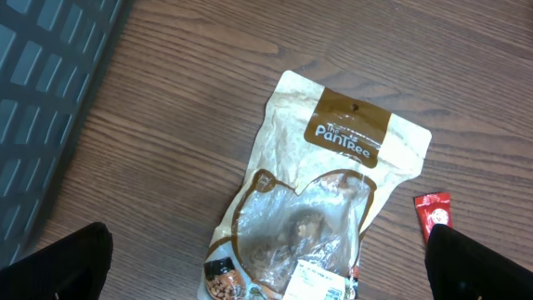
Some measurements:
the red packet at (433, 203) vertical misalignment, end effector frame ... down 12 centimeters
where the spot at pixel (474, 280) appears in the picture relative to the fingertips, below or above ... below
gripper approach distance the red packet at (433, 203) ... 16 centimeters
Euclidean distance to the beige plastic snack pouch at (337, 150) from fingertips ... 18 centimeters
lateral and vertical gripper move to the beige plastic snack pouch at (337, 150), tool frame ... right 6 centimeters / down 6 centimeters
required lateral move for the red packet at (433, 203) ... right
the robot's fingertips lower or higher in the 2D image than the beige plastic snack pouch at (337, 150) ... lower
